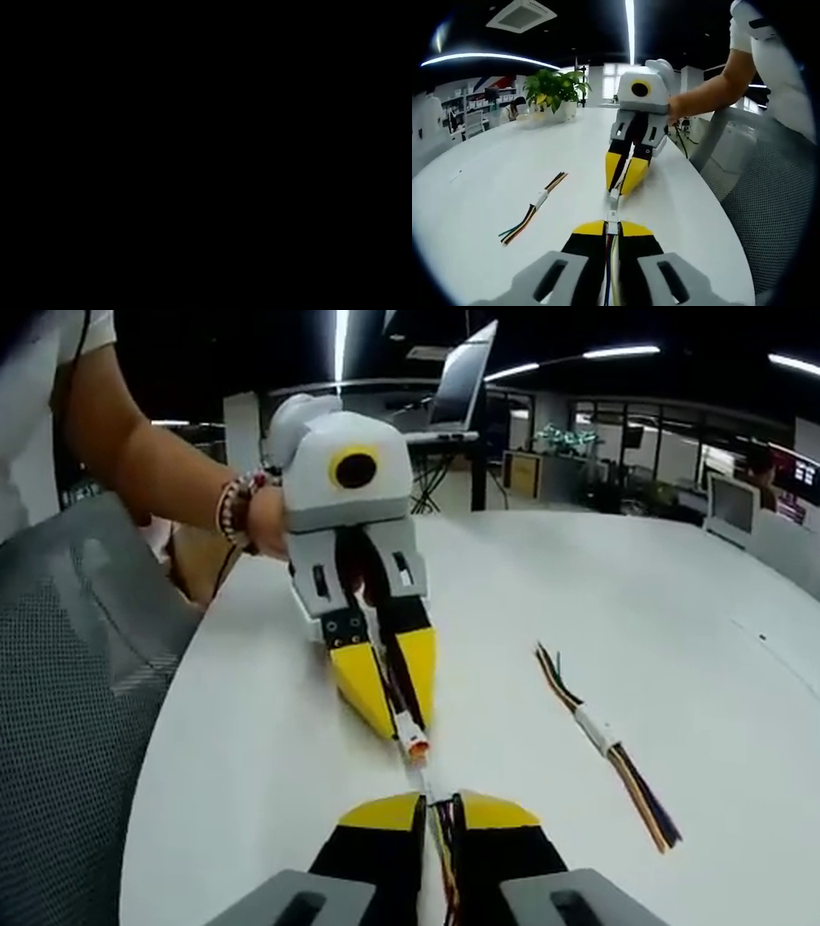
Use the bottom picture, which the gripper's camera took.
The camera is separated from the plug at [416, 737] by 15.2 cm.
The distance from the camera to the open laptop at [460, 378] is 56.8 cm.
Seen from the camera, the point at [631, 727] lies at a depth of 16.2 cm.
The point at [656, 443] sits 351.4 cm from the camera.
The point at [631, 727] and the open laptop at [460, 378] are 70.1 cm apart.
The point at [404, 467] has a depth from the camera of 17.9 cm.
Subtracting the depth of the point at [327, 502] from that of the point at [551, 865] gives -11.7 cm.
